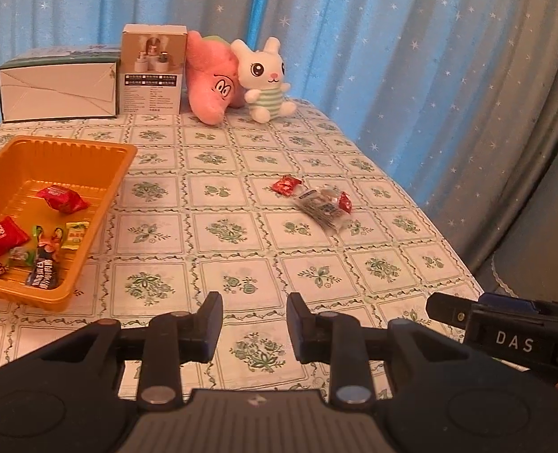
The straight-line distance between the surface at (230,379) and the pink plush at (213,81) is 23in.
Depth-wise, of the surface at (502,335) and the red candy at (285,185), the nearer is the surface at (502,335).
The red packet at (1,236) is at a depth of 11in.
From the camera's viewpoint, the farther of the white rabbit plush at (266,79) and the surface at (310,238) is the white rabbit plush at (266,79).
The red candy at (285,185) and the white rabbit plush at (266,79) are 11in apart.
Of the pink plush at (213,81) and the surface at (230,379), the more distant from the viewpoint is the pink plush at (213,81).
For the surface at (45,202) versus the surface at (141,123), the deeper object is the surface at (141,123).
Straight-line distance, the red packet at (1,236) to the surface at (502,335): 18in.
